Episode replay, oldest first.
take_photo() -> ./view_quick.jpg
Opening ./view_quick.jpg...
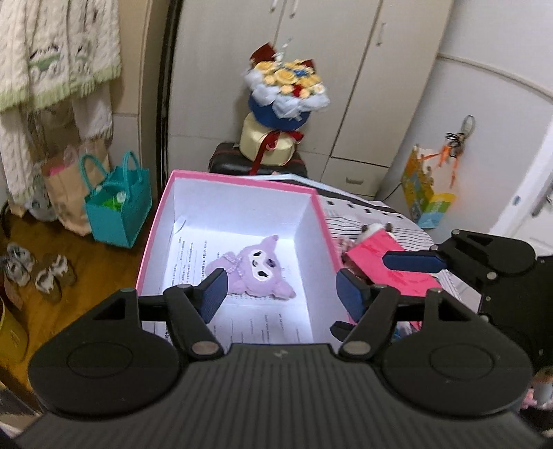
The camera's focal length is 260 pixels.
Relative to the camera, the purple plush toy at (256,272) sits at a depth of thirty-three centimetres.
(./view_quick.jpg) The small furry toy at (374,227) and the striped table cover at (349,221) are eleven centimetres apart.
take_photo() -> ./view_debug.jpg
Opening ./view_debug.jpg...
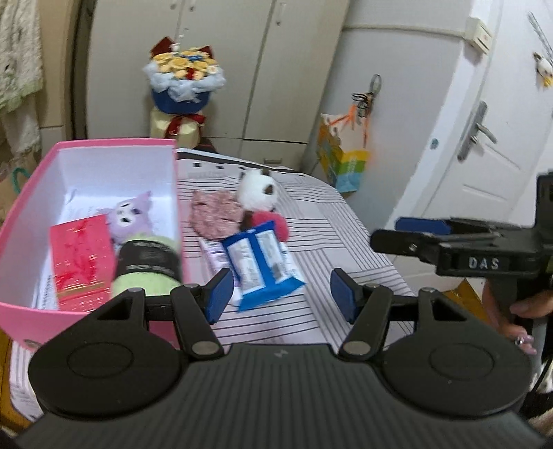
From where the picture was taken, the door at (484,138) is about sixty-seven centimetres away.
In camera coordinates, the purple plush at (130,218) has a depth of thirty-one centimetres.
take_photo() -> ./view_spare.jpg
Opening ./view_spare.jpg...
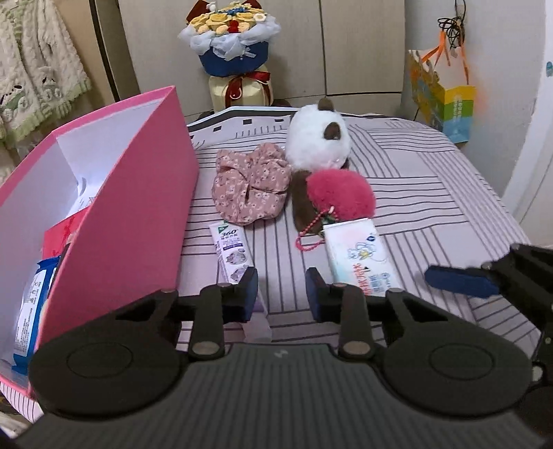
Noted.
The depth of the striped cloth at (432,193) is twenty-five centimetres.
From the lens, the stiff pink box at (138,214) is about fifteen centimetres away.
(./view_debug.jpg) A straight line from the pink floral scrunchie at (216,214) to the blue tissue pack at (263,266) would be twelve centimetres long.
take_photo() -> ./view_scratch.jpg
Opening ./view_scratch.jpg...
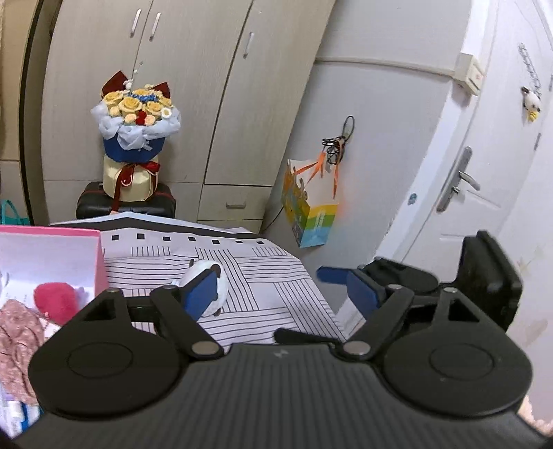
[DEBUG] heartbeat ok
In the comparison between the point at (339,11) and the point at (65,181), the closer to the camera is the point at (65,181).
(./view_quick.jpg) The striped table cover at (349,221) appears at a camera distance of fifty-three centimetres.
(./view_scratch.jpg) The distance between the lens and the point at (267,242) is sixty centimetres.
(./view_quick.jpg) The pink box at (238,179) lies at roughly thirty-five centimetres from the camera.
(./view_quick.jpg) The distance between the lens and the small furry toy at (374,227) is forty-two centimetres.
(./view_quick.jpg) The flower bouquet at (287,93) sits sixty-six centimetres from the camera.
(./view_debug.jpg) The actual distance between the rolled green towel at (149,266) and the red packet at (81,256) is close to twelve centimetres.
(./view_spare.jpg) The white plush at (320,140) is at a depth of twenty-three centimetres.
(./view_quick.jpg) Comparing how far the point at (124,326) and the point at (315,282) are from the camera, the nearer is the point at (124,326).
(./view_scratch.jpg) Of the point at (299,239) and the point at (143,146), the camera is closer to the point at (143,146).
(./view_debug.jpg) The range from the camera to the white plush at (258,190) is forty-one centimetres.
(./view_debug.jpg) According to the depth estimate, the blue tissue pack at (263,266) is thirty-two centimetres from the camera.
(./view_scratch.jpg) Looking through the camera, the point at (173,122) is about sixty-five centimetres away.
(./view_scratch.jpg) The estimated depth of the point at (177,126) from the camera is sixty-seven centimetres.
